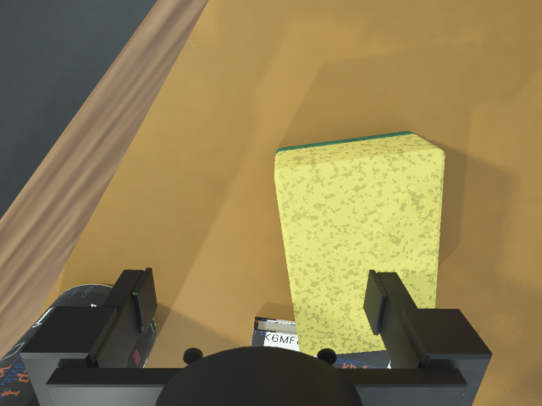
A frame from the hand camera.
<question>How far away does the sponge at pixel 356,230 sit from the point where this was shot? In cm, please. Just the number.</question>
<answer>14.5</answer>
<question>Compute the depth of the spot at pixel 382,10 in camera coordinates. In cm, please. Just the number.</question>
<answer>14.4</answer>
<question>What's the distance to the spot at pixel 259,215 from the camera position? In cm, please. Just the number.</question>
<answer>18.4</answer>
